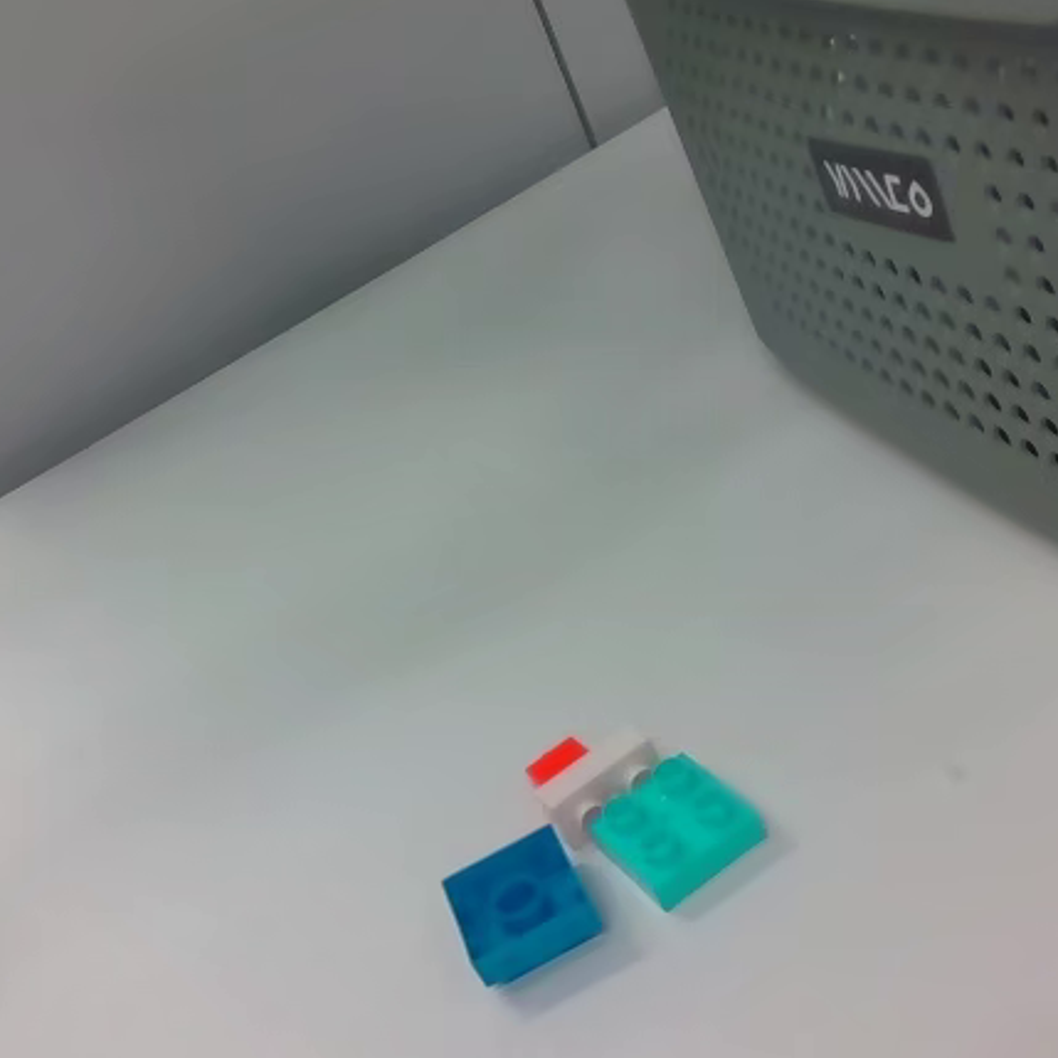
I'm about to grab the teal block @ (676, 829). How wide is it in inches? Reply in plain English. Approximately 1.2 inches.
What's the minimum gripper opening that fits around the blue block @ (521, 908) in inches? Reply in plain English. Probably around 1.2 inches.
